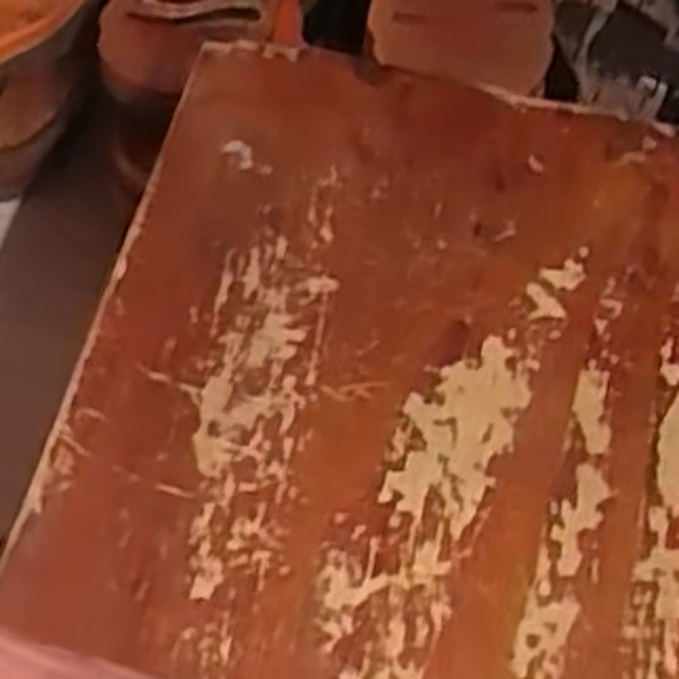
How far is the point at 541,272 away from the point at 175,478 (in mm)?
157

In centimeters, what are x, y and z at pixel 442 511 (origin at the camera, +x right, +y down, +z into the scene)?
(3.4, 5.6, 39.6)

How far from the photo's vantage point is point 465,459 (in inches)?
15.98

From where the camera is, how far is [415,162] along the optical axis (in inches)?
18.44

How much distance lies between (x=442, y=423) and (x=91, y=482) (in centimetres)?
12.0

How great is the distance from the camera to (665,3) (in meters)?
0.756

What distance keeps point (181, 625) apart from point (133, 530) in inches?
1.32

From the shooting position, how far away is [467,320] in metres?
0.433

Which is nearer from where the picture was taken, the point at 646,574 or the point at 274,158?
the point at 646,574

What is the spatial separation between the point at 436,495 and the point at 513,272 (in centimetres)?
9.6

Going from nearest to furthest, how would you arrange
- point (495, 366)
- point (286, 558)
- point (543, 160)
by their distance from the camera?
1. point (286, 558)
2. point (495, 366)
3. point (543, 160)

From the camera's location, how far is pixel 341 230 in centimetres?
44.6

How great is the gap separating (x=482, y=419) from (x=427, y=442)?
0.072 ft

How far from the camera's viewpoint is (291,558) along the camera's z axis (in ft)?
1.254

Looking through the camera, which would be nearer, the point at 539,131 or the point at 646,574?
the point at 646,574

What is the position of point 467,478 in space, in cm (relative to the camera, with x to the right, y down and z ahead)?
(4.3, 4.6, 40.3)

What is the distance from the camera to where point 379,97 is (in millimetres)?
488

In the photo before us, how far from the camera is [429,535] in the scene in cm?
39.1

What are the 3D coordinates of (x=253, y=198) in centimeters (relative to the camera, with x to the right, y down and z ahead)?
(-3.3, -5.4, 45.3)

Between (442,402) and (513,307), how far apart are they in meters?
0.048

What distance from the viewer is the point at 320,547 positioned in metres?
0.384

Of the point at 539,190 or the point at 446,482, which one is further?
the point at 539,190

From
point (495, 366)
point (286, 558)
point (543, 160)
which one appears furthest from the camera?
point (543, 160)
